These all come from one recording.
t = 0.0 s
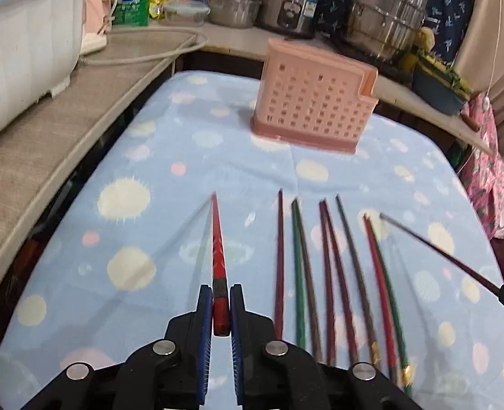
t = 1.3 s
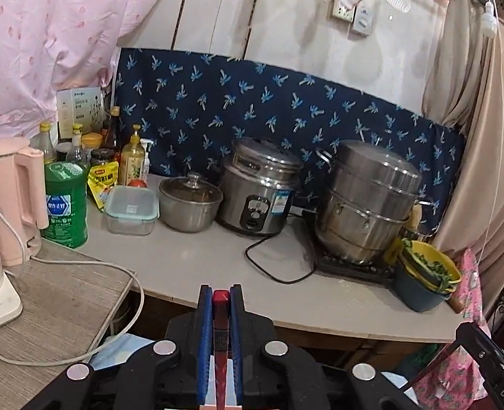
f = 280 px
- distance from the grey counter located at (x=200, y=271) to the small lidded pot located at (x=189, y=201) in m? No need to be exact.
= 0.20
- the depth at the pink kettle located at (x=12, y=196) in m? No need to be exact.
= 0.38
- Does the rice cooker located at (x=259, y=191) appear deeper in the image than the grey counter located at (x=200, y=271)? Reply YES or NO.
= YES.
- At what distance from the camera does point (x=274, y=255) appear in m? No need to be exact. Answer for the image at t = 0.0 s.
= 0.29
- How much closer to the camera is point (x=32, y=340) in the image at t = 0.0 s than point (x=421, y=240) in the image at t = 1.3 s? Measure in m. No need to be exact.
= 0.72
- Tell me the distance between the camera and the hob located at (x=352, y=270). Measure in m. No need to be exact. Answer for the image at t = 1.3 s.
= 0.78
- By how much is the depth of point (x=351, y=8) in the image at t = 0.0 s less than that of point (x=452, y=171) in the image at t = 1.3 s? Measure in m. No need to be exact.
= 0.21
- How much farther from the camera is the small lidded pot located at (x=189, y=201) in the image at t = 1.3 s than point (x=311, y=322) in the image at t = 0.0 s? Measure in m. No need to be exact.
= 0.50
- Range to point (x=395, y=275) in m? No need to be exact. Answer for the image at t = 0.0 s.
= 0.31
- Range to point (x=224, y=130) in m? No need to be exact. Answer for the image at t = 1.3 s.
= 1.02
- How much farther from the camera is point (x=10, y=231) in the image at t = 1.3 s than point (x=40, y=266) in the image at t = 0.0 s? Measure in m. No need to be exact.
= 0.17
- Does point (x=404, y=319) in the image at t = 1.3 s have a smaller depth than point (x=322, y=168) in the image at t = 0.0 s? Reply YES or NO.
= NO.
